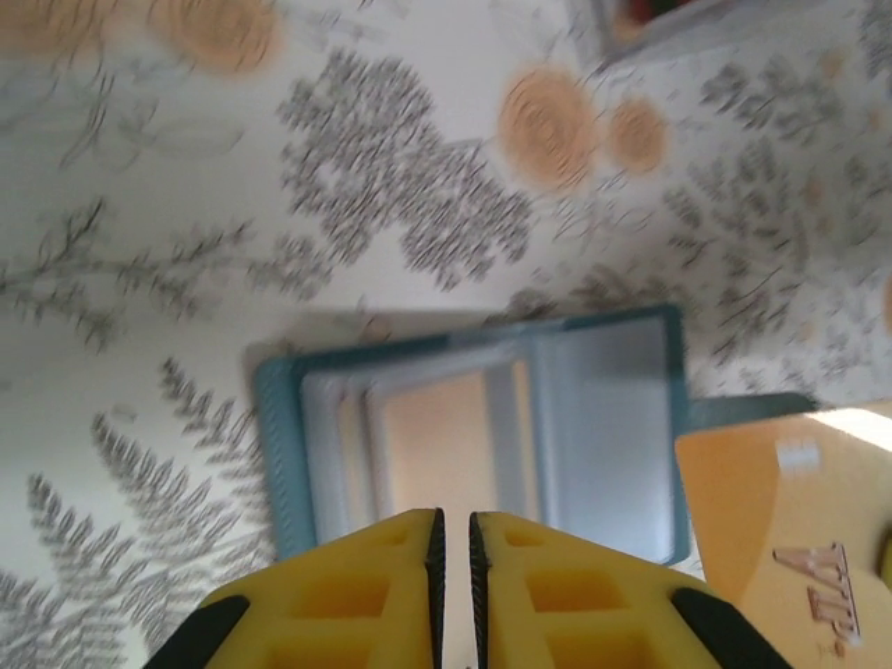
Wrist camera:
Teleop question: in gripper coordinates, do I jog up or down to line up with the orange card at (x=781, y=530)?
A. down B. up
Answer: A.
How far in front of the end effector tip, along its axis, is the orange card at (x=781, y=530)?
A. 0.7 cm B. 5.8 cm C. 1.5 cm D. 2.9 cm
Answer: D.
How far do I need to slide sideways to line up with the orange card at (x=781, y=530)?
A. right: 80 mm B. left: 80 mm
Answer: A.
